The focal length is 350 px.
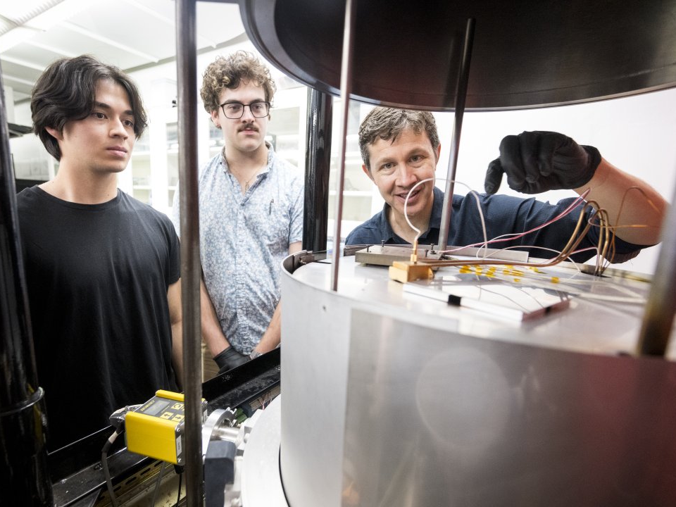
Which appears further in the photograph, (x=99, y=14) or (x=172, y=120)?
(x=172, y=120)

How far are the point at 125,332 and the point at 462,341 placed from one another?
107 centimetres

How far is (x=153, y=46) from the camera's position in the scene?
107 inches

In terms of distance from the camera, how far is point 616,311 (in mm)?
295

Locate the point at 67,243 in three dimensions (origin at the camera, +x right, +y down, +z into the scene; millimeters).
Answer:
(-722, -25, 942)

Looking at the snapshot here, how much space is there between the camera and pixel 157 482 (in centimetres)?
55

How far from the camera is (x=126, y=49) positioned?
110 inches

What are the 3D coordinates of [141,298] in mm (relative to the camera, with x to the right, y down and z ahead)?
(-580, 134, 1037)

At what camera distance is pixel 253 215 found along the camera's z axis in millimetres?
1376

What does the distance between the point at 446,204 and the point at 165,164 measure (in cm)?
326

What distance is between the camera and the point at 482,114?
1655 mm

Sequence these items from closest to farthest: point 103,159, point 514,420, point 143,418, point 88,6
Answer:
point 514,420
point 143,418
point 103,159
point 88,6

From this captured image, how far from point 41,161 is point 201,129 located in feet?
10.8

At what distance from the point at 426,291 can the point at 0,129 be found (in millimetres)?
403

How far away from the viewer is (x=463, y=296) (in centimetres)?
29

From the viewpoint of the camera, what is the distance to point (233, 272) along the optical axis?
1.35 m

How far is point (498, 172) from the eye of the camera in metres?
0.60

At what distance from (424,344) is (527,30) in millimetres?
515

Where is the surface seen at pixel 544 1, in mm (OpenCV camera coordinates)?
(270, -329, 449)

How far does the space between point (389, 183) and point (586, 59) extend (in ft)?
2.05

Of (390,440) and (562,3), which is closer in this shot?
(390,440)

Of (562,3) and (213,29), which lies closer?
(562,3)

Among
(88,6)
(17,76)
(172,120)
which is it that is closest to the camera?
(88,6)
